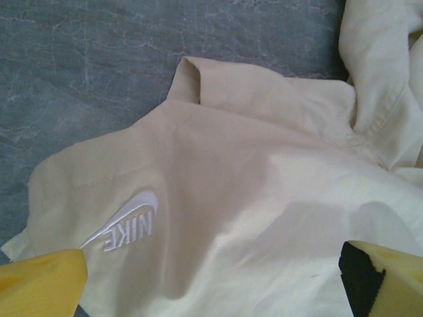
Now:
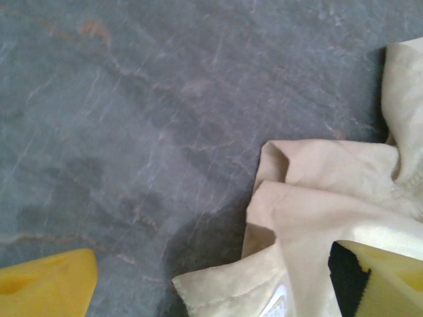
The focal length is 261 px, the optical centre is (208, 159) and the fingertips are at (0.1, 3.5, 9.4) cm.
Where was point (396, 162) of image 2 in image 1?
[353, 104]
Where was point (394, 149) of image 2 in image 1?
[350, 88]
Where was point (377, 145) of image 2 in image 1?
[328, 82]
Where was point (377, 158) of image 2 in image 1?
[328, 97]
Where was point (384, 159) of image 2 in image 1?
[338, 99]
